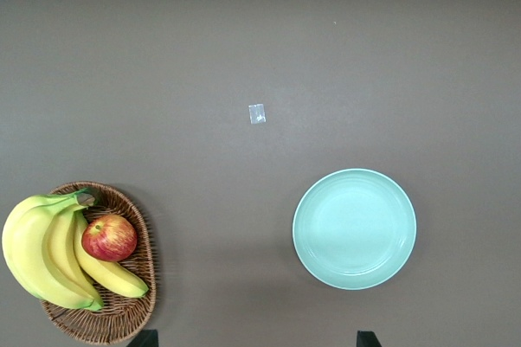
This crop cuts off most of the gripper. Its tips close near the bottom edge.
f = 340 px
tcp to the pale mint plate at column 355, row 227 along the approach axis, how far
=> Still 39.4 centimetres.
how much distance between gripper fingers and the small pale scrap
=> About 44.3 centimetres straight-line.
how far left-right is the pale mint plate relative to the hand
=> It comes to 13.5 centimetres right.
